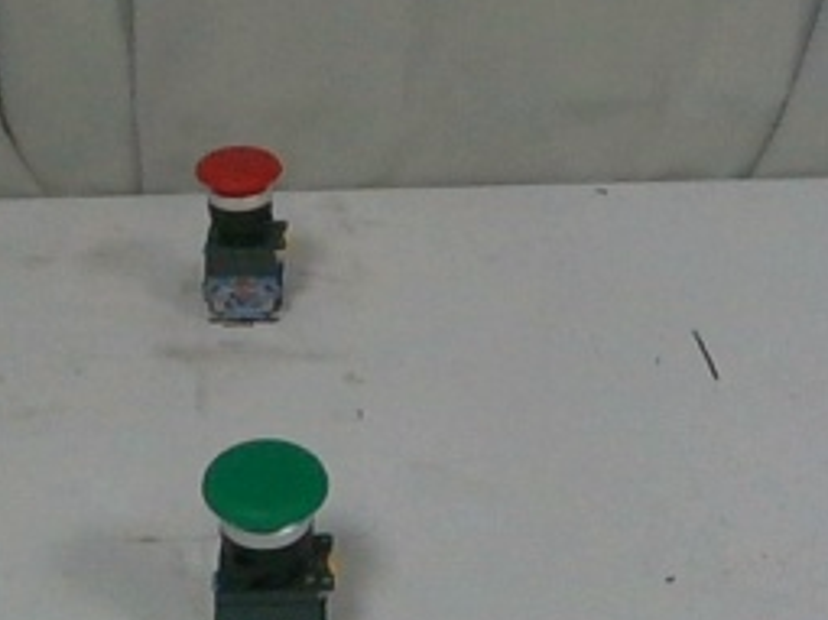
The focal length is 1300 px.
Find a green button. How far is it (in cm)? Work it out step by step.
Pixel: (264, 485)
Opposite edges: (210, 503), (324, 465)
Apparent span = sqrt((324 - 210)^2 + (503 - 465)^2) = 120 px
True span ≈ 3.6 cm
Distance from the camera = focal length * true span / apparent span = 1300 * 3.6 / 120 = 39.0 cm
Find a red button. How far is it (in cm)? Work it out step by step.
Pixel: (238, 170)
Opposite edges: (196, 172), (280, 172)
Apparent span = 280 - 196 = 84 px
True span ≈ 3.7 cm
Distance from the camera = focal length * true span / apparent span = 1300 * 3.7 / 84 = 57.3 cm
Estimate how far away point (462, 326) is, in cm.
59.4
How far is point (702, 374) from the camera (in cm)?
55.8
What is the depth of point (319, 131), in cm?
68.5
